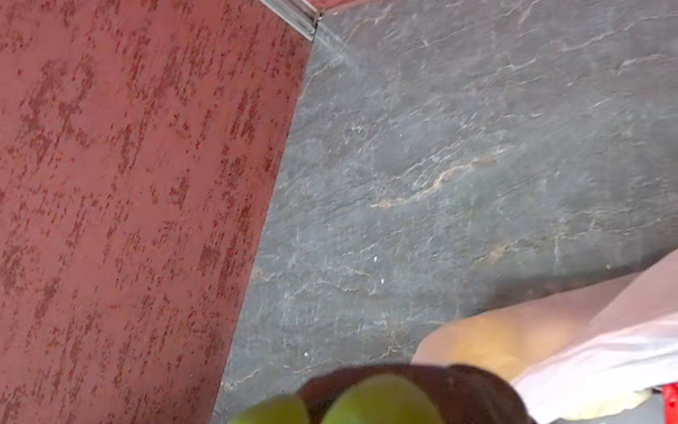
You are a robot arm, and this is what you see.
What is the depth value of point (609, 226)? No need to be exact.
around 0.40 meters
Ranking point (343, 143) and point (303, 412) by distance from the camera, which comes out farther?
point (343, 143)
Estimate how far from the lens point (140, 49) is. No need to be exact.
around 0.69 meters
